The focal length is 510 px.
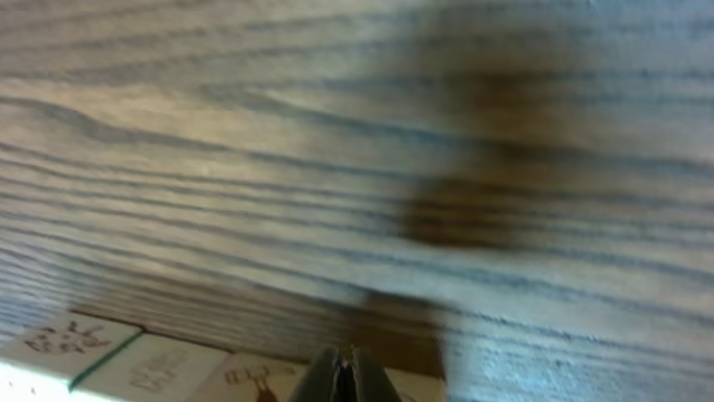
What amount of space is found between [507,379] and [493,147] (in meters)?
0.056

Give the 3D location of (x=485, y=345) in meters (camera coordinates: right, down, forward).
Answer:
(0.031, 0.034, 0.122)

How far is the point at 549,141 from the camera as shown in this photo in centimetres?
10.7

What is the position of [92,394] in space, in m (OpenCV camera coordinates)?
(-0.065, 0.047, 0.122)

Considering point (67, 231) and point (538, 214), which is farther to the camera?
point (67, 231)

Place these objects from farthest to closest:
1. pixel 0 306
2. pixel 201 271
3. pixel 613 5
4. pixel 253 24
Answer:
pixel 0 306 > pixel 201 271 > pixel 253 24 > pixel 613 5

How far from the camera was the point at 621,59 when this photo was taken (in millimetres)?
99

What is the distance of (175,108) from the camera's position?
0.425ft

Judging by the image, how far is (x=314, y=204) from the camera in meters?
0.126

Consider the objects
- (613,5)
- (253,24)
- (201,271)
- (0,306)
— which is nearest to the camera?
(613,5)

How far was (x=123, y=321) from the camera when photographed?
0.504 feet

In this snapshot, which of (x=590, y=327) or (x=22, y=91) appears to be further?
(x=22, y=91)

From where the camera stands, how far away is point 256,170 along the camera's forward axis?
0.128 m

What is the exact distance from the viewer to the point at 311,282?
0.131 metres

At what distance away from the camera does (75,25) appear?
13.2 cm

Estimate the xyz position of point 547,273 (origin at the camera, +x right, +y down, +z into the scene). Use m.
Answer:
(0.042, 0.016, 0.114)

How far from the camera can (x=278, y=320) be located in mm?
137

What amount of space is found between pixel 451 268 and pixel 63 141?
11.4cm

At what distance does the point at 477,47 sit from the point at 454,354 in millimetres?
72

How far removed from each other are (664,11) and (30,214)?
17.4cm

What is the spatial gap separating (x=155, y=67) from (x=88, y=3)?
1.00 inches

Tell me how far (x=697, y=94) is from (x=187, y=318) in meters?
0.136
